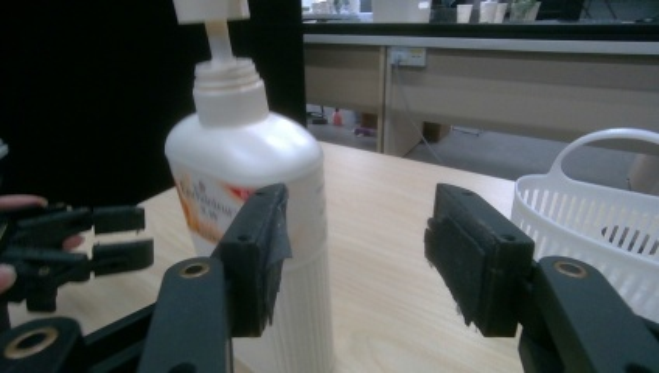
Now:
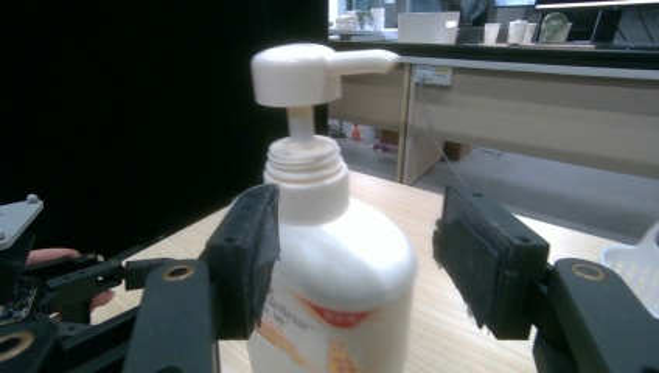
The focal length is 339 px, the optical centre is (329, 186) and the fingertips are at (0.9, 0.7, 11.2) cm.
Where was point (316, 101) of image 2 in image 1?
[224, 16]
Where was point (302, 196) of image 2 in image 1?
[219, 101]
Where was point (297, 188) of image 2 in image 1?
[215, 95]
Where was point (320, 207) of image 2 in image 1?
[238, 112]
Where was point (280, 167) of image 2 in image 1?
[201, 79]
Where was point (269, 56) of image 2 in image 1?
out of view
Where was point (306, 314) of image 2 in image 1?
[229, 198]
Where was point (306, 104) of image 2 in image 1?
[218, 19]
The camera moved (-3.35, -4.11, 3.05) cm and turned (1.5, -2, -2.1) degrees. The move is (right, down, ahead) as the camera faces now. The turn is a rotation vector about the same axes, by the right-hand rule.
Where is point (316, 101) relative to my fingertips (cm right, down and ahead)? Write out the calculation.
Same point in image 1: (224, 16)
Lens distortion: small
Without the rotation = (224, 16) rotated by (-1.5, 2, 2.1) degrees = (244, 25)
Parallax in y = 25 − 101 = -76 px
Pixels from centre = 25 − 186 = -161 px
Depth = (focal length × move down − pixels from centre × move ahead) ÷ parallax = (339 × (-4.11) − (-161) × 3.05) ÷ (-76) = (-1393.29 − (-491.05)) ÷ (-76) = -902.24 ÷ (-76) = 11.9 cm
Right of the camera = (x − centre x) × depth ÷ focal length = (316 − 329) × 11.9 ÷ 339 = -0.5 cm
Down from the camera = (y − centre y) × depth ÷ focal length = (101 − 186) × 11.9 ÷ 339 = -3.0 cm
From the fingertips = (right, down, depth) − fingertips = (-0.5, -3.0, 11.9) − (0.9, 0.7, 11.2) = (-1.4, -3.7, 0.7) cm
If I closed now, would that point be between the fingertips? no
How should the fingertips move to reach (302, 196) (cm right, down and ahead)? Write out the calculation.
Same point in image 1: (219, 101)
Lens distortion: small
Without the rotation = (219, 101) rotated by (-1.5, 2, 2.1) degrees = (236, 108)
Parallax in y = 108 − 196 = -88 px
Pixels from centre = 108 − 186 = -78 px
Depth = (focal length × move down − pixels from centre × move ahead) ÷ parallax = (339 × (-4.11) − (-78) × 3.05) ÷ (-88) = (-1393.29 − (-237.9)) ÷ (-88) = -1155.39 ÷ (-88) = 13.1 cm
Right of the camera = (x − centre x) × depth ÷ focal length = (302 − 329) × 13.1 ÷ 339 = -1.0 cm
Down from the camera = (y − centre y) × depth ÷ focal length = (196 − 186) × 13.1 ÷ 339 = 0.4 cm
From the fingertips = (right, down, depth) − fingertips = (-1.0, 0.4, 13.1) − (0.9, 0.7, 11.2) = (-1.9, -0.3, 1.9) cm
If I closed now, would that point be between the fingertips? no
